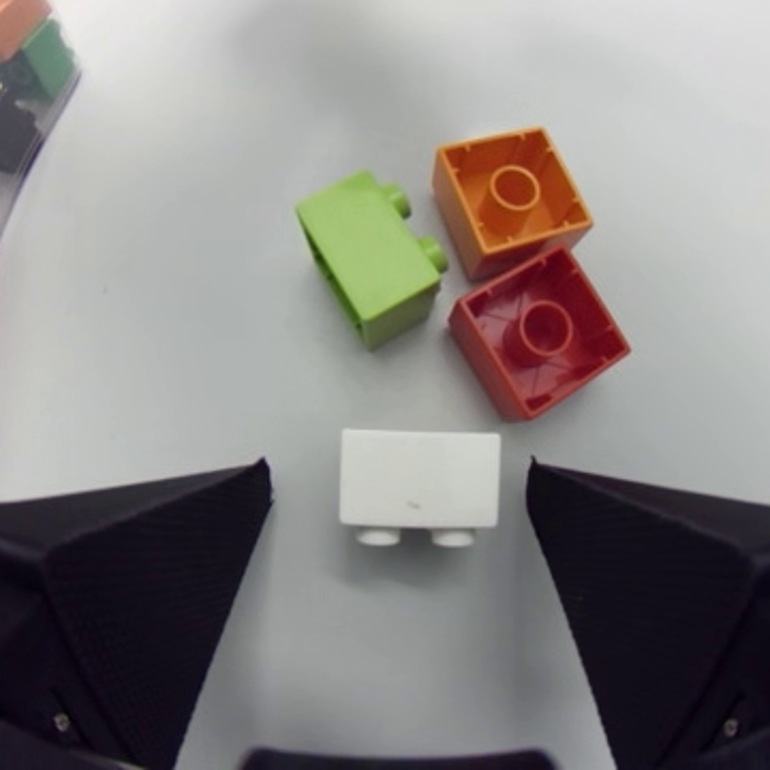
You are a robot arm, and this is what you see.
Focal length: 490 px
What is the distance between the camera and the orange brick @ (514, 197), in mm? 122 mm
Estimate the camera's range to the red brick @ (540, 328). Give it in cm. 12 cm
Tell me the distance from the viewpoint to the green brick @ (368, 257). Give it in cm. 10 cm
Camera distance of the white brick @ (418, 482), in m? 0.09 m
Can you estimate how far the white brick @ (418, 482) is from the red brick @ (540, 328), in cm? 5 cm
